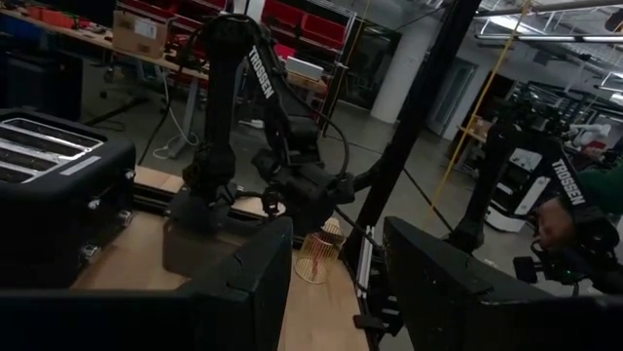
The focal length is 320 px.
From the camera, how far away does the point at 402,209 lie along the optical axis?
3476mm

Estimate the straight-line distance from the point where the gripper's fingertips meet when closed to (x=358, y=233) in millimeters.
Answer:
637

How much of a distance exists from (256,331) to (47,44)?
11.677 feet

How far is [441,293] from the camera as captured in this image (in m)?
0.069

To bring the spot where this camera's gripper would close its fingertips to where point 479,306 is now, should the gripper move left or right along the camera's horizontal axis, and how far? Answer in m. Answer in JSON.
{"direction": "right", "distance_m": 0.020}

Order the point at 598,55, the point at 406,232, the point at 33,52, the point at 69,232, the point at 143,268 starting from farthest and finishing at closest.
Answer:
the point at 598,55 > the point at 33,52 > the point at 143,268 > the point at 69,232 > the point at 406,232

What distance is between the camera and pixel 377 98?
5.819 m

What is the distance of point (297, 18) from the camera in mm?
4212

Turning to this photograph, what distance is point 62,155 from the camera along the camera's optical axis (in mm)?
474

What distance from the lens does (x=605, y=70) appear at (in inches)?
178.99

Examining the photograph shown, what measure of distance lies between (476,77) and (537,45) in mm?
953

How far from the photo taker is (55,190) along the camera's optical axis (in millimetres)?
393

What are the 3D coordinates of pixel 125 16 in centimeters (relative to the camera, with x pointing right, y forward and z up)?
(-146.1, 241.6, 125.4)

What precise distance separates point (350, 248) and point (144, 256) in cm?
43.4

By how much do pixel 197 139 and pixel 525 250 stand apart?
379.4cm

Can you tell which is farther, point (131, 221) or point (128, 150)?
point (131, 221)

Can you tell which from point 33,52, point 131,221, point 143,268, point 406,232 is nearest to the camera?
point 406,232

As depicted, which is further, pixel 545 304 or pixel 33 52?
pixel 33 52

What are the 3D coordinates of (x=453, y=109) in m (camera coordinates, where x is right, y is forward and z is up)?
(2.546, 5.733, 1.248)

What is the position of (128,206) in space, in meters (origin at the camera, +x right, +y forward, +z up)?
(-0.342, 0.576, -0.052)

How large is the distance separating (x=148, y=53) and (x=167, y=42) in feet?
0.723

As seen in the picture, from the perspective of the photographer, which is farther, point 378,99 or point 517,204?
point 378,99

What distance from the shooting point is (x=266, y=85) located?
497mm

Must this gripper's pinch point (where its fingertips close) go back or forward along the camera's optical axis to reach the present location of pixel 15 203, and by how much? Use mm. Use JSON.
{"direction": "forward", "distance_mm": 259}

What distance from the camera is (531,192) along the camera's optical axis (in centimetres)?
358.0

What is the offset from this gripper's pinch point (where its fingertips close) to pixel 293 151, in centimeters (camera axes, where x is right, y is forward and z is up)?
(-4.0, 36.1, 5.8)

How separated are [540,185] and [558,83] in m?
2.391
